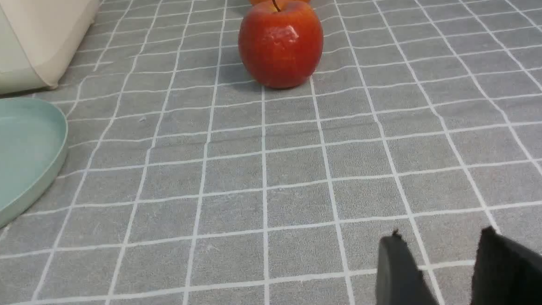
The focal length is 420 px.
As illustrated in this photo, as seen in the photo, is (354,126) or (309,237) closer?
(309,237)

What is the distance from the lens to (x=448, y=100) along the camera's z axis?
360 millimetres

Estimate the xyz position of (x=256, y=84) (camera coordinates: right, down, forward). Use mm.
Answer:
(-14, -68, 420)

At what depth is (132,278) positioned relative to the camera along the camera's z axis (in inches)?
10.31

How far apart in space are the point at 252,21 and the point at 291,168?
143 millimetres

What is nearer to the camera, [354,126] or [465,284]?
[465,284]

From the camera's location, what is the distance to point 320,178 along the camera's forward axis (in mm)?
308

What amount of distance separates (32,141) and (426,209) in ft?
1.10

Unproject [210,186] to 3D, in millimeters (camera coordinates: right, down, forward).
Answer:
(-46, 26, 317)

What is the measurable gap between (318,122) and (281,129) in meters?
0.03

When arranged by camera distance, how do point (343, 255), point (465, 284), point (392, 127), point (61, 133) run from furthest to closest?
point (61, 133), point (392, 127), point (343, 255), point (465, 284)

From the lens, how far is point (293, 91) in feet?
1.32

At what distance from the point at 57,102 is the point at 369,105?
0.31 metres

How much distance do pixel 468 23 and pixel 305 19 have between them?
205 millimetres

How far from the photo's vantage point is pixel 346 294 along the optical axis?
23.5 cm

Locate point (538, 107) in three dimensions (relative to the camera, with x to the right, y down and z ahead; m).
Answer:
(0.213, -0.036, 0.337)

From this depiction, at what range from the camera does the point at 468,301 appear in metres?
0.22

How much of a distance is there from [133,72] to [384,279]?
0.43 m

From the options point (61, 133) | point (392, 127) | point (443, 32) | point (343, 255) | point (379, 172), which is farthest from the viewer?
point (443, 32)

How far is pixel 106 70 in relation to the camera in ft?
1.56

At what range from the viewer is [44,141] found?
37.8cm

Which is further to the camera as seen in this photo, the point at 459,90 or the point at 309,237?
the point at 459,90

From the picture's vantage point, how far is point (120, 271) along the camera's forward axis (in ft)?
0.88
